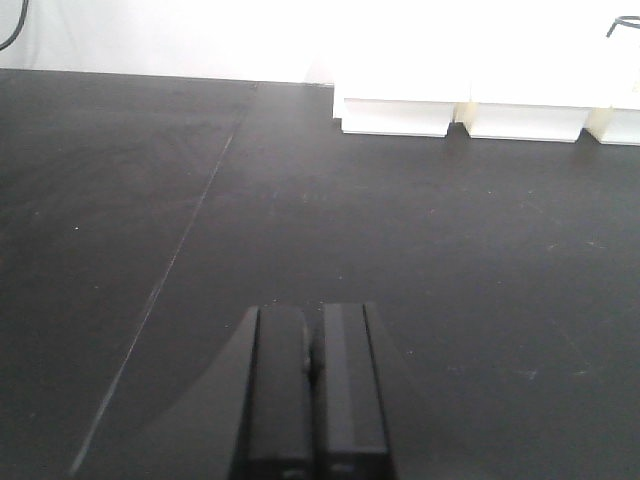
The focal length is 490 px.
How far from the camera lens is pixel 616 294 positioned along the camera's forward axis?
0.371 metres

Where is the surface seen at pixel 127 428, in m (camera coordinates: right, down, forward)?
(-0.097, 0.113, 0.266)

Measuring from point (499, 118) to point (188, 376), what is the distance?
1.559 ft

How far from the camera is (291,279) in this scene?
0.375m

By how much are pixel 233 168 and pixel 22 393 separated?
0.992 ft

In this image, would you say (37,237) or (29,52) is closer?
(37,237)

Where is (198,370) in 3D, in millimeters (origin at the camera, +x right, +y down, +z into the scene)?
(-67, 93, 300)

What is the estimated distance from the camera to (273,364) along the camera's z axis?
0.298 feet

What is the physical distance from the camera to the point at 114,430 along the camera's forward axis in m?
0.265

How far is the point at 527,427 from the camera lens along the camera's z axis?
10.75 inches

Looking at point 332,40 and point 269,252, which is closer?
point 269,252

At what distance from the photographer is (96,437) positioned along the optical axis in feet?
0.858

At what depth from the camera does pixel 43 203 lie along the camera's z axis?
1.496 ft

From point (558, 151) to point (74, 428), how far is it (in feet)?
1.848

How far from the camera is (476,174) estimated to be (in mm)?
532

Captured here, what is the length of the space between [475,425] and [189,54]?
2.272 ft

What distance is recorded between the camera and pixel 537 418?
278 mm

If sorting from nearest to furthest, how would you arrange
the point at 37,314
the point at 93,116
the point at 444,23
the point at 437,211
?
the point at 37,314 < the point at 437,211 < the point at 93,116 < the point at 444,23

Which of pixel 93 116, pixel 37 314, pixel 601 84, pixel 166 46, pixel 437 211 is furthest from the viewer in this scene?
pixel 166 46

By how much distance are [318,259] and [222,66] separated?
0.503 metres

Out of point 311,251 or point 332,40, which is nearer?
point 311,251

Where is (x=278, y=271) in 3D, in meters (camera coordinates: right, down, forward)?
(-0.024, 0.042, 0.383)

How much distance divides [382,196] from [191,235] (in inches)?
7.43
